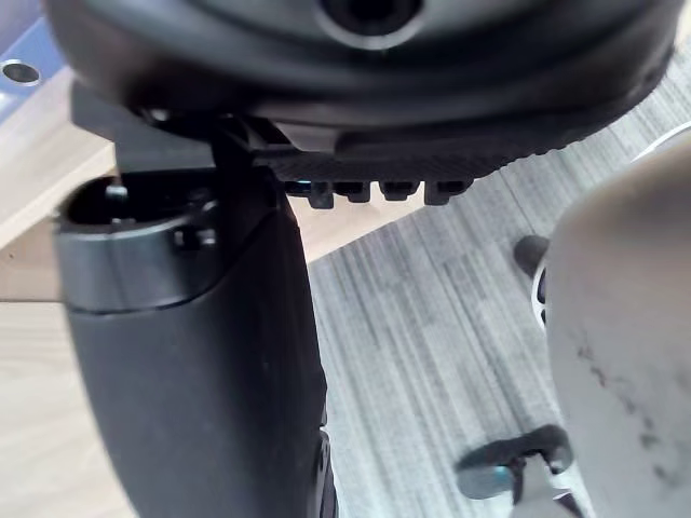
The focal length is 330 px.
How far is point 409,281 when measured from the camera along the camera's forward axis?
0.635 m

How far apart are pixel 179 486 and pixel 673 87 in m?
0.785

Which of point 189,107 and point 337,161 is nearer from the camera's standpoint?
point 189,107

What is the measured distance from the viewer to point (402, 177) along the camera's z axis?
0.082m

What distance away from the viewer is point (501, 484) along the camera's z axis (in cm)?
52.4

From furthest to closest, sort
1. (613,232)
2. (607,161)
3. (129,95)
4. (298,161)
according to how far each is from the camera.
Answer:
(607,161) → (613,232) → (298,161) → (129,95)

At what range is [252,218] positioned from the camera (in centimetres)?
5.3

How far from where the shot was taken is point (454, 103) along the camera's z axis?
49mm

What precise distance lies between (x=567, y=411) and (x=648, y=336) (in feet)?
0.161

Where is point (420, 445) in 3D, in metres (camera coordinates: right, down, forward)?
(0.123, 0.325, 0.587)

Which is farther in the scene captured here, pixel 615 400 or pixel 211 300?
pixel 615 400

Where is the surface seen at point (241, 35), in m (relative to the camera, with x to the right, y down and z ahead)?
(-0.013, -0.027, 0.039)

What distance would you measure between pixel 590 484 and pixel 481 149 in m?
0.142

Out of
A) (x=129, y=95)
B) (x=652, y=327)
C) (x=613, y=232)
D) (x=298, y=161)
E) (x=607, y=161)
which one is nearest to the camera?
(x=129, y=95)

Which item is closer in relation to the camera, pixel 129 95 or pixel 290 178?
pixel 129 95

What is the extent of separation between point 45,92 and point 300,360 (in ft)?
1.338

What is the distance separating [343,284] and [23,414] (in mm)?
499

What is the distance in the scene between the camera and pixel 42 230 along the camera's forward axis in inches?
12.54

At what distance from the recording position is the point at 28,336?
1.306 feet

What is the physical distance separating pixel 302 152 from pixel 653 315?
0.426ft

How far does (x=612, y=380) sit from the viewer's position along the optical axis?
0.398 ft

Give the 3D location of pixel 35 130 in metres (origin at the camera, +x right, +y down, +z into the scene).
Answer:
(-0.315, -0.133, 0.320)

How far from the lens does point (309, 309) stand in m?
0.070
